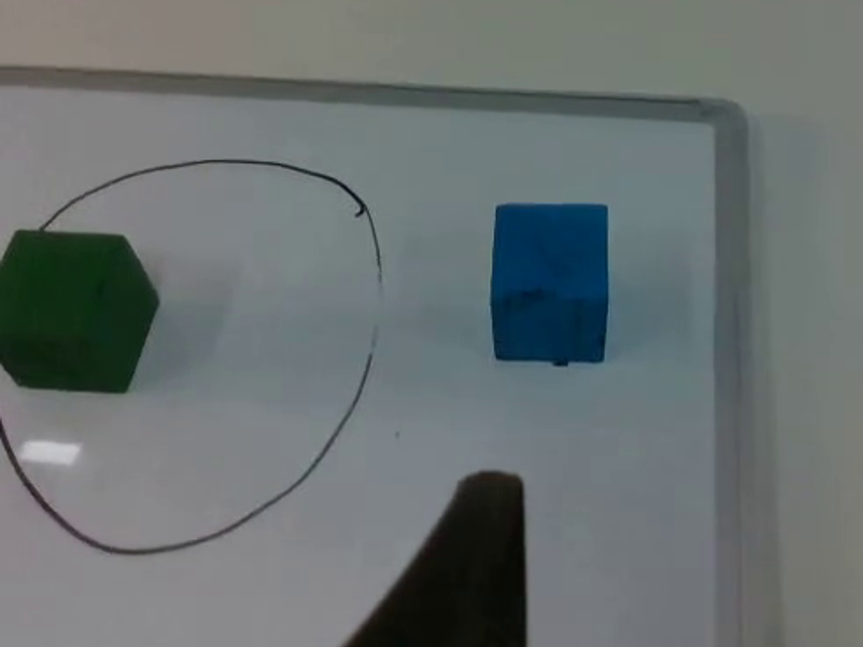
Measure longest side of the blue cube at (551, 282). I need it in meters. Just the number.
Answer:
0.07
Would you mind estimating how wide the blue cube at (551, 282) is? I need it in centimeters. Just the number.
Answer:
5
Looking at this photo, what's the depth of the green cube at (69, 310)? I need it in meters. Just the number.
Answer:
0.44
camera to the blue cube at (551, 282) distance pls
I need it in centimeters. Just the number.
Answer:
44
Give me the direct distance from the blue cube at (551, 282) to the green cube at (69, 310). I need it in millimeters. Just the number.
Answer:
195
